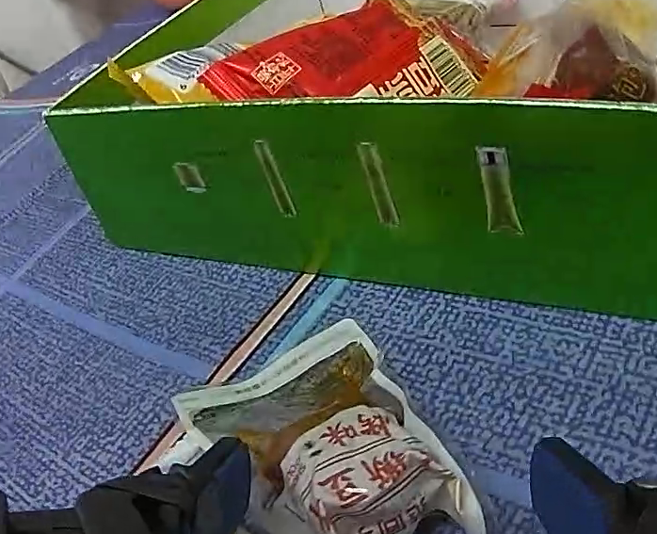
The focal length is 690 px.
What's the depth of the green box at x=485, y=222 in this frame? About 19.1 centimetres.
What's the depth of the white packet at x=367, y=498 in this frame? About 12.8 centimetres.
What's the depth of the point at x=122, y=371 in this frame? About 24.0 centimetres.
